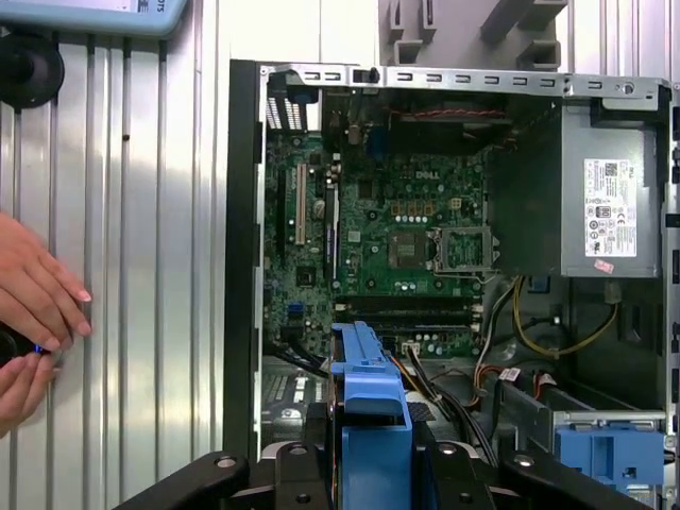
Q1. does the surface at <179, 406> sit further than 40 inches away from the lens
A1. no

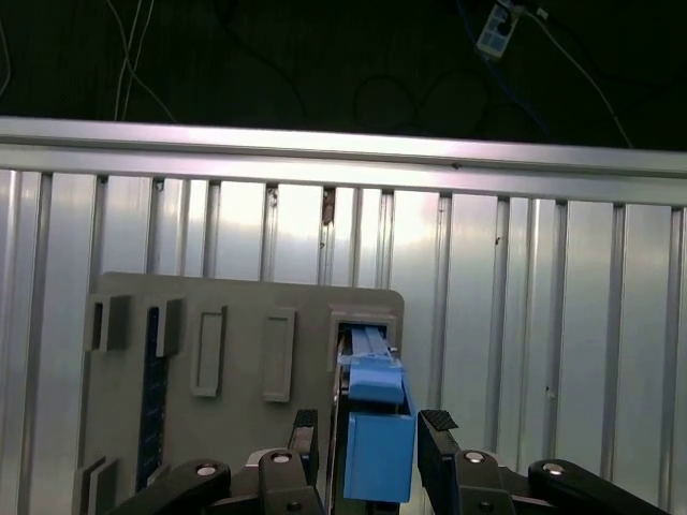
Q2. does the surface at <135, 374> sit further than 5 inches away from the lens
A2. yes

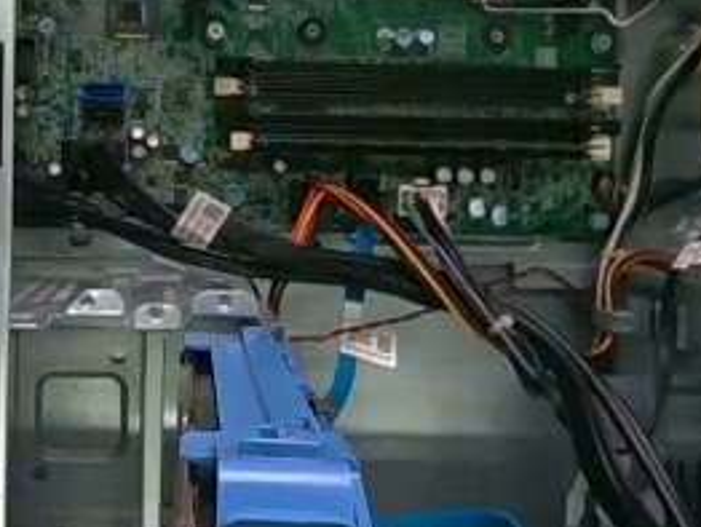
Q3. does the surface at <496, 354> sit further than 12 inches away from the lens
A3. yes

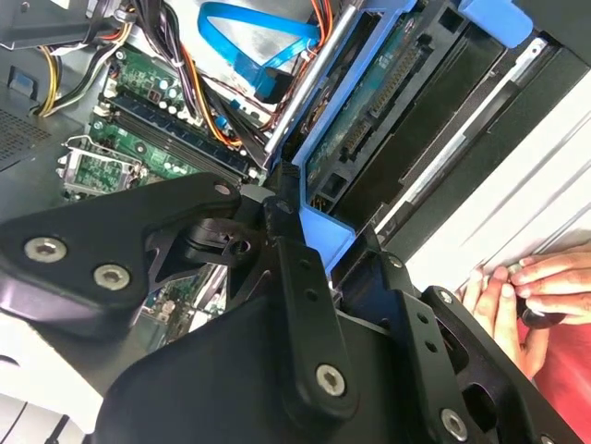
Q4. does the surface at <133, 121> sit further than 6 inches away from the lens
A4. yes

